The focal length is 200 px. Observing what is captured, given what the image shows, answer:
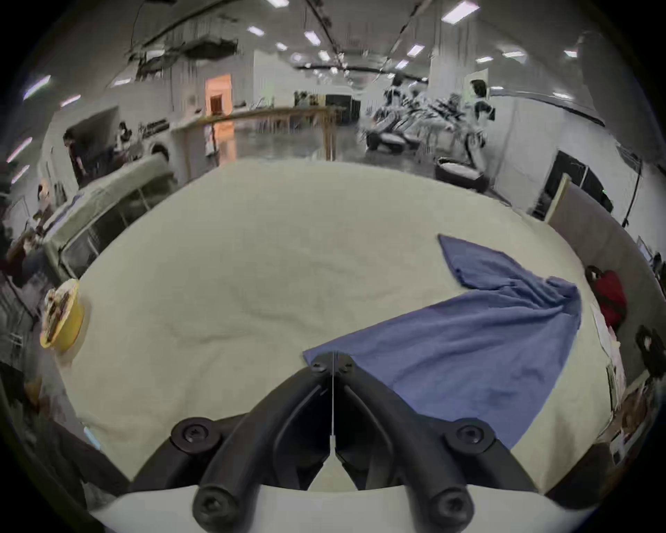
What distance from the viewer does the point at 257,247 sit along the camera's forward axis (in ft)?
1.242

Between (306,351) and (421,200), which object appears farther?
(421,200)

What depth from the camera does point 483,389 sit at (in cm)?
19.0

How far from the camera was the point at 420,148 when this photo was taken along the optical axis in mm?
3724

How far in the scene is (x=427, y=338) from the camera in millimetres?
254

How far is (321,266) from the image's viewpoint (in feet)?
1.146

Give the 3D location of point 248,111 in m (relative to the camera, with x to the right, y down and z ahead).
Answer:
(-0.719, -1.329, 1.231)

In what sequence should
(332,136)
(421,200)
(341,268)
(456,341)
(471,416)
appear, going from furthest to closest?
(332,136) > (421,200) > (341,268) > (456,341) > (471,416)

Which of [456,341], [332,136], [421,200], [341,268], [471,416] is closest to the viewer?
[471,416]

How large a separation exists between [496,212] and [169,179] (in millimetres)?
2261

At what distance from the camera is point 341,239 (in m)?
0.411

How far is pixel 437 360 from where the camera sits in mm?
228

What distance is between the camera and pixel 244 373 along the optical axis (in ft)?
0.679

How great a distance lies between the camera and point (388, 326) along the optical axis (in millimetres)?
269

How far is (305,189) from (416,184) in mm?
466

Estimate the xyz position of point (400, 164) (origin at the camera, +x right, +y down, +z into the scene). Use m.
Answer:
(1.044, -1.592, 2.682)

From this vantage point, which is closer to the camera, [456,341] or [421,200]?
[456,341]

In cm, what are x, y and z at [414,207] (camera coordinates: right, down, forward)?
(25.2, -18.5, 56.1)

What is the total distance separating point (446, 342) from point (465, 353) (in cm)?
3.6

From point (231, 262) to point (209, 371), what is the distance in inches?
8.19

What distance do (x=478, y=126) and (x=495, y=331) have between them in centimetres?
239.3

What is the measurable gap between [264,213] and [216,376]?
39.3 cm

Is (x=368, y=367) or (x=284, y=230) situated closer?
(x=368, y=367)
